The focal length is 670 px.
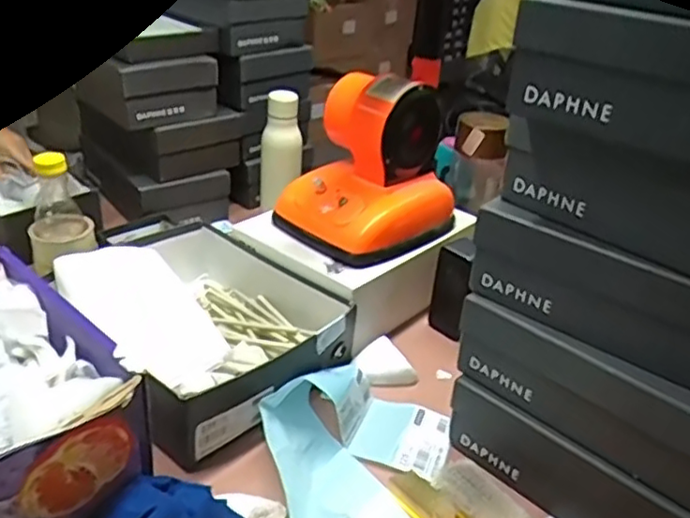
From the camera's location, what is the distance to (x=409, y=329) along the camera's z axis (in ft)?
2.959

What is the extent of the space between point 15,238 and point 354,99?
1.646 ft

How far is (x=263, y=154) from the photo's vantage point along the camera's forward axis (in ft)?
3.543

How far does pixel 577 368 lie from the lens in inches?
23.46

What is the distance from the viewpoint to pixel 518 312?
0.631 metres

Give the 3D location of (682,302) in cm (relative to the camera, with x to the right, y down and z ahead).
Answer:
(27.0, 3.5, 53.5)

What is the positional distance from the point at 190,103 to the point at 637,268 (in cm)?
72.4

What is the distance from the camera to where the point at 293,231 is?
885 millimetres

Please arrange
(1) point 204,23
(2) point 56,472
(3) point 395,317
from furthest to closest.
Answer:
(1) point 204,23, (3) point 395,317, (2) point 56,472

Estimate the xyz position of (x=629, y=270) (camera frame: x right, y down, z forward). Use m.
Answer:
(0.236, 0.010, 0.555)

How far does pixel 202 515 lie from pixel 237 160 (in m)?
0.661

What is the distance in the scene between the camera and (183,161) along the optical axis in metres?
1.062

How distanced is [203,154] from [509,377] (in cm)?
64.8

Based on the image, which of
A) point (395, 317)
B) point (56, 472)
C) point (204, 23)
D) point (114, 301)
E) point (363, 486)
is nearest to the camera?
point (56, 472)

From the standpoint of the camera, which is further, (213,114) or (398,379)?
(213,114)

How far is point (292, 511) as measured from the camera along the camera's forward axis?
2.051 feet

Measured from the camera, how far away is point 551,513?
664mm

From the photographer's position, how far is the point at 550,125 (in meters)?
0.543

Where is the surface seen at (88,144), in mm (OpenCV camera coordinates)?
(-451, -202, 1178)

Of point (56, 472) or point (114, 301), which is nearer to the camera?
point (56, 472)

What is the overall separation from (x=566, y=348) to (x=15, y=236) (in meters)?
0.734

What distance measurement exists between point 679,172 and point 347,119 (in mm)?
466
